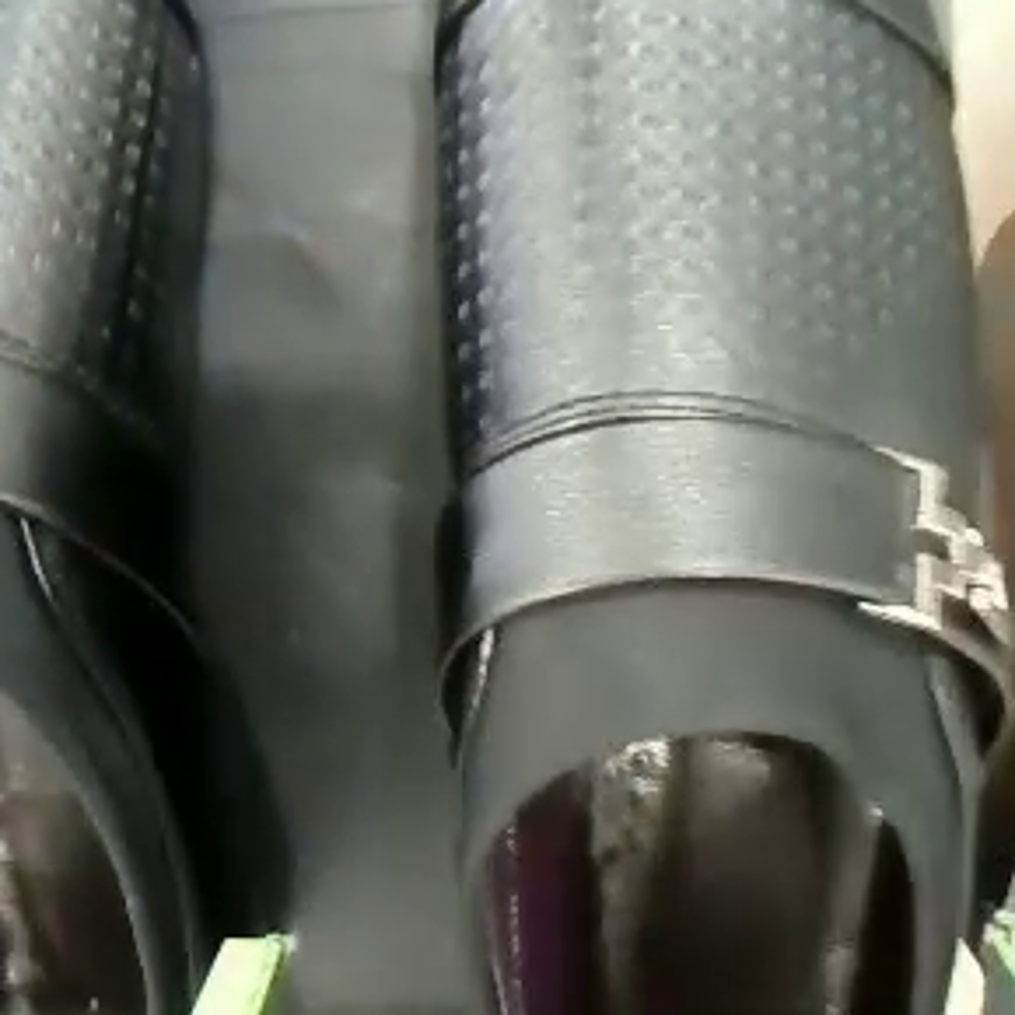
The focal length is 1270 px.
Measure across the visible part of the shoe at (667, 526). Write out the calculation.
True span ≈ 6.9 cm
Opposite edges: (445, 528), (967, 524)
Span in pixels = √((967 − 445)² + (528 − 524)²) = 522 px
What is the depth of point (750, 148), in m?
0.164
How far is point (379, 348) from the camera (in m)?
0.227
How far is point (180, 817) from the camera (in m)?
0.177
